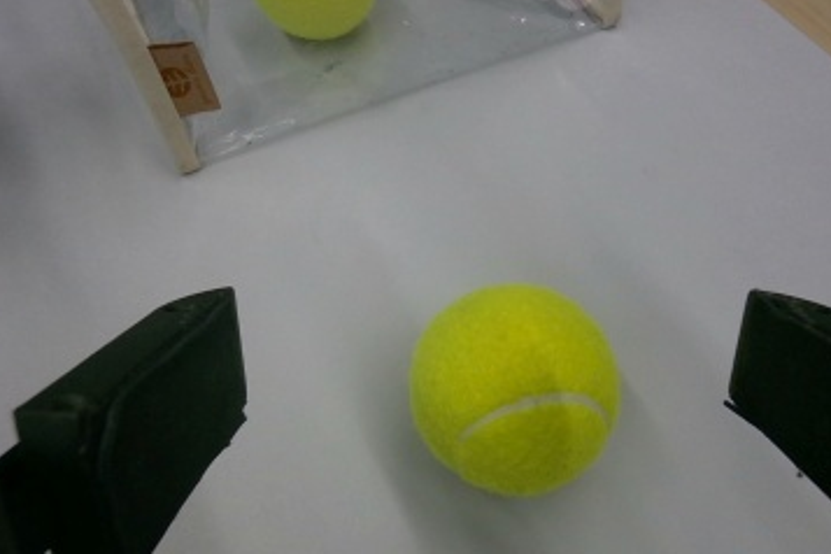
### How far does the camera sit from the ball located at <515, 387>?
5.3 in.

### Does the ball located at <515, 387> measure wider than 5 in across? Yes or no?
No.

